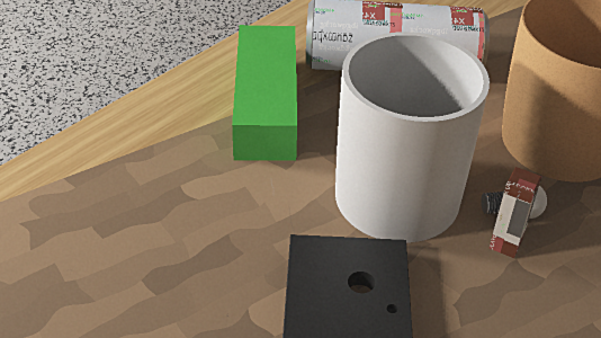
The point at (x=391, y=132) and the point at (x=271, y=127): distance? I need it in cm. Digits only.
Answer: 11.2
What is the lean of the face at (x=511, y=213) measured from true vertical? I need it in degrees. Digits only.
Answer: 0
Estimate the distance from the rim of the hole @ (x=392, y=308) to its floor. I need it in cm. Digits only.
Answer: 0.4
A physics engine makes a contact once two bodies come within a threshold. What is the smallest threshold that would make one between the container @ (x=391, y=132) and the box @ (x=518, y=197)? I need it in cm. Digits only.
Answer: 2.6
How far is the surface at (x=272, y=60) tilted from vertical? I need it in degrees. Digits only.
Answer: 90
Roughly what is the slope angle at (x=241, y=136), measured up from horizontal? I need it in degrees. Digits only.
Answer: 90
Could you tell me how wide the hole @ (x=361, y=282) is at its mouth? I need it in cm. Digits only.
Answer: 1.6
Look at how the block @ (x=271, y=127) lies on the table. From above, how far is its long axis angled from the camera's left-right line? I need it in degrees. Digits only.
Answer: 89
